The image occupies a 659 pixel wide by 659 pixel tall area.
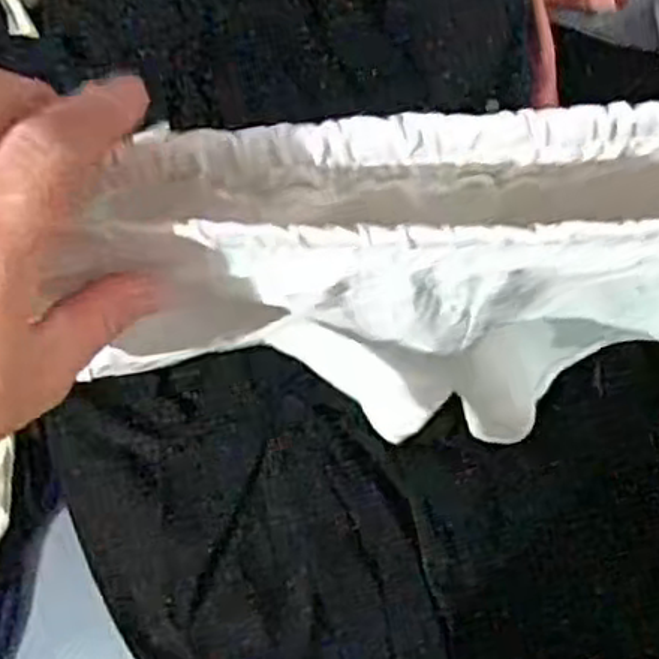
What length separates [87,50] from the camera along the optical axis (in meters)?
0.766

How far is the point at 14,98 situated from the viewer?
275 millimetres

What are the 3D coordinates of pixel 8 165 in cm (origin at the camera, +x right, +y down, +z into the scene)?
(-8.2, -4.3, 26.4)

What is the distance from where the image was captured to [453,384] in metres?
0.593

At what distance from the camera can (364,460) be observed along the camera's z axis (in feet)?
2.175

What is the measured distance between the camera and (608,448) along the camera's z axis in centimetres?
62.5

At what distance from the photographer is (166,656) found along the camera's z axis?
671 millimetres

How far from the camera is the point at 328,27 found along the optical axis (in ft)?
2.460

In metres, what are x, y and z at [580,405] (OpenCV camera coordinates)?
(0.173, 0.052, 0.627)

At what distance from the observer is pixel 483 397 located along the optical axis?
23.79 inches

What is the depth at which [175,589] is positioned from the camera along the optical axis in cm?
68.2
